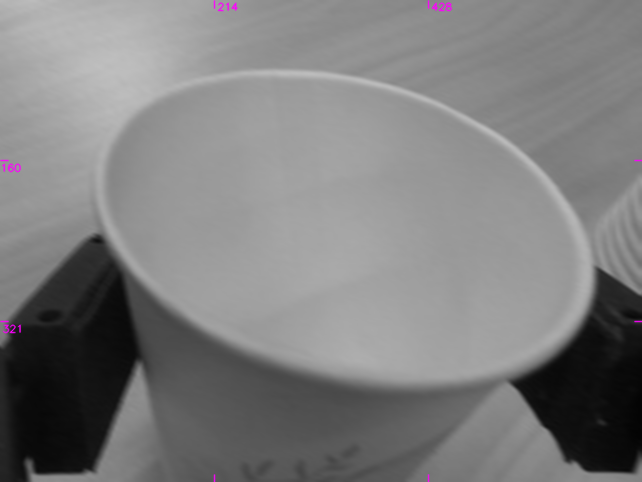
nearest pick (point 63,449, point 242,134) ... point 63,449
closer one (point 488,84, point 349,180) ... point 349,180
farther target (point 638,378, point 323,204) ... point 323,204
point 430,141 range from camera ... 3.7 in
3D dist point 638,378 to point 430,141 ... 1.9 in
